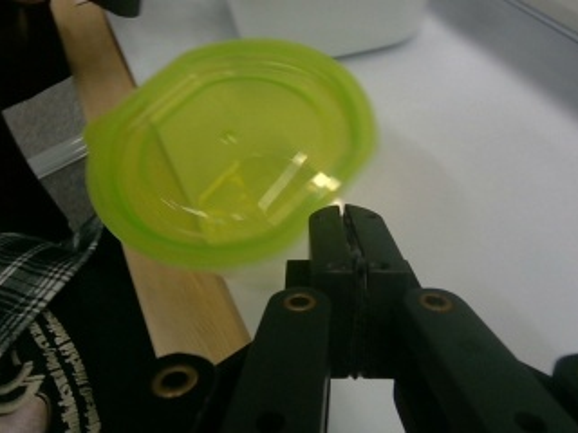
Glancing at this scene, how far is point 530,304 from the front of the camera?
15.6cm

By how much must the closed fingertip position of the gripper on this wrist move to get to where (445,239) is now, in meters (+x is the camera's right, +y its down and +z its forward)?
(0.057, 0.004, 0.065)

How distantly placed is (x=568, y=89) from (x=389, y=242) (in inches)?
7.44

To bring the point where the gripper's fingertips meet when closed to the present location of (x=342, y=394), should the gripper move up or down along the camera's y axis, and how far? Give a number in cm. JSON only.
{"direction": "down", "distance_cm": 6.3}

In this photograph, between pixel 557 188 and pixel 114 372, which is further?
pixel 114 372

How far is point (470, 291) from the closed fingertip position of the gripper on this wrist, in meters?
0.084

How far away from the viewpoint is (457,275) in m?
0.167

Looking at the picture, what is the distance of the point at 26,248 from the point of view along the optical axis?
0.297 meters

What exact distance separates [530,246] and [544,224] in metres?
0.014

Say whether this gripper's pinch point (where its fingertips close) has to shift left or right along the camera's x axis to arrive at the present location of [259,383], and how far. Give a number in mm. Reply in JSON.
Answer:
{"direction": "left", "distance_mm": 18}

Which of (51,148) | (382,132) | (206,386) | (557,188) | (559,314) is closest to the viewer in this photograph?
(206,386)

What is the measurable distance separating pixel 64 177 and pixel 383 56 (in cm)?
110.8

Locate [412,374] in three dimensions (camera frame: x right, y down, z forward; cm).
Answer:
(2.1, 2.7, 6.5)

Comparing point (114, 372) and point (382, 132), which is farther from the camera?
point (114, 372)

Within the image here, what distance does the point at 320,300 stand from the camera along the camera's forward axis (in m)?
0.073

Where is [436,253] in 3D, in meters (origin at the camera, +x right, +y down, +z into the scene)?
(0.066, 0.017, 0.174)

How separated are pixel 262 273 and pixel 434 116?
0.126 m

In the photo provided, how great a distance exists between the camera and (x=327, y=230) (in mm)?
97

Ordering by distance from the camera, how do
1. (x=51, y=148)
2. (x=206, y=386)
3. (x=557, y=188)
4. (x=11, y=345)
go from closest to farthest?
(x=206, y=386), (x=557, y=188), (x=11, y=345), (x=51, y=148)

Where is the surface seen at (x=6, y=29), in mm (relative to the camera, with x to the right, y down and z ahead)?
(-205, -136, 293)

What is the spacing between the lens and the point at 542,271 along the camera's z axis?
0.161 metres

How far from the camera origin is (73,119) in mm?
1252

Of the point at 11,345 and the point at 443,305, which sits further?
the point at 11,345

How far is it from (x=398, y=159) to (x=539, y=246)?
0.253 feet

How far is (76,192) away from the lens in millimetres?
1078

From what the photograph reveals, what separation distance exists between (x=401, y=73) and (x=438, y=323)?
203 millimetres

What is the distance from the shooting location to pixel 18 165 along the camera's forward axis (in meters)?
0.398
